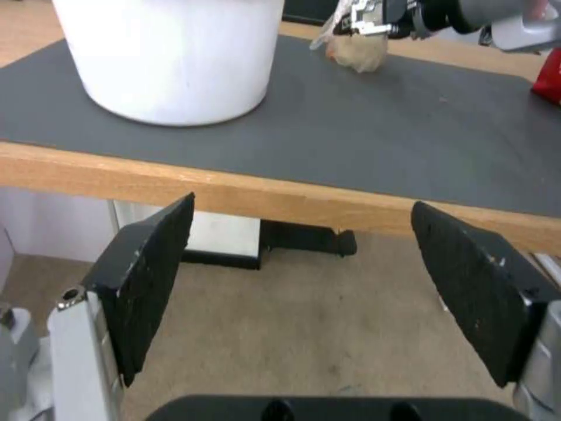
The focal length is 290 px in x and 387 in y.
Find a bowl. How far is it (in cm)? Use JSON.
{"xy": [170, 52], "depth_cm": 22.0}
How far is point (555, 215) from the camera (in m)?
0.25
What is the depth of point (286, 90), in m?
0.36
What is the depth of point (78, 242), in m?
1.17
